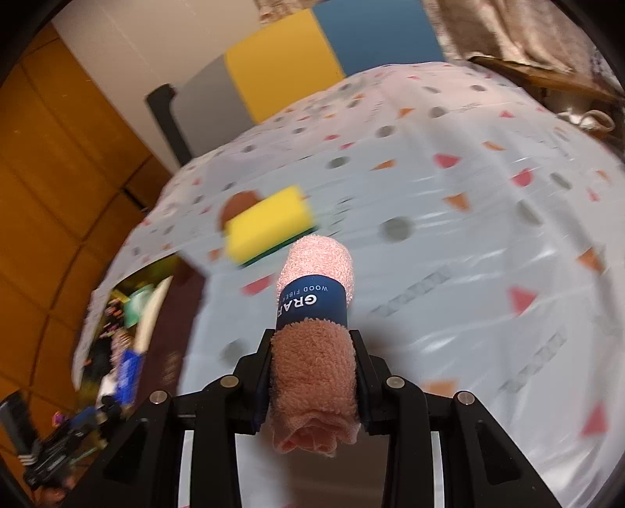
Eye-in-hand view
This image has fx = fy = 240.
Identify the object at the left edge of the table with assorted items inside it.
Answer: An open box
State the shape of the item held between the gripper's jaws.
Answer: Roughly cylindrical
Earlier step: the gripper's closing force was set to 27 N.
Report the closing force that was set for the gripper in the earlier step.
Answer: The gripper's closing force was set to 27 N.
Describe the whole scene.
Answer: A black gripper holds a rolled pink towel with a dark blue paper band above a table covered in a shiny, pale sheet with colourful printed shapes. A yellow sponge lies on the table, and an open box of assorted items sits near the left edge. Behind the table are grey, yellow and blue panels, with an orange-brown panelled surface on the left.
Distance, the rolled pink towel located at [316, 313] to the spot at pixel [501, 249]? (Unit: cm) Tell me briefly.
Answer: approx 17.2 centimeters
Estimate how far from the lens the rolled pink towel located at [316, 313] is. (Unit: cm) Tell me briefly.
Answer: Close to 9.9 centimeters.
